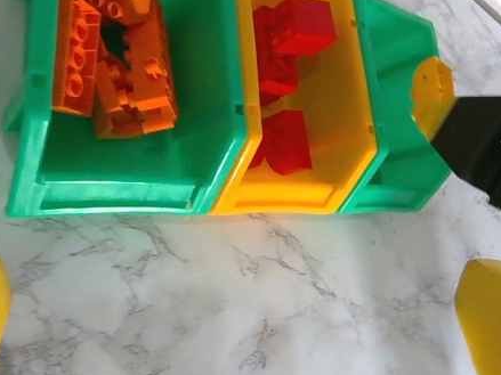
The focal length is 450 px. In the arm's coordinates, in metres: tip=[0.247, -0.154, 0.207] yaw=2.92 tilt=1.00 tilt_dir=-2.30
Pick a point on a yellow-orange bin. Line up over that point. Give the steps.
Yellow-orange bin: at (332, 96)
Spot straight below the gripper: (18, 279)
Gap right in the image ≈ 0.202 m
Gap up in the image ≈ 0.143 m
Image right, in the arm's axes = (cos(yaw), sin(yaw)) = (cos(2.92), sin(2.92)) = (-0.976, 0.220)
Image up, in the arm's axes = (-sin(yaw), cos(yaw)) = (-0.220, -0.976)
Move = gap right × image right + gap up × image up = 0.202 × (-0.976, 0.220) + 0.143 × (-0.220, -0.976) = (-0.229, -0.095) m
New position = tip + move = (0.247, -0.154) + (-0.229, -0.095) = (0.018, -0.249) m
Length of the move = √((-0.229)² + (-0.095)²) = 0.248 m
Lined up already (within 0.02 m)? 0.248 ≥ 0.02, so no
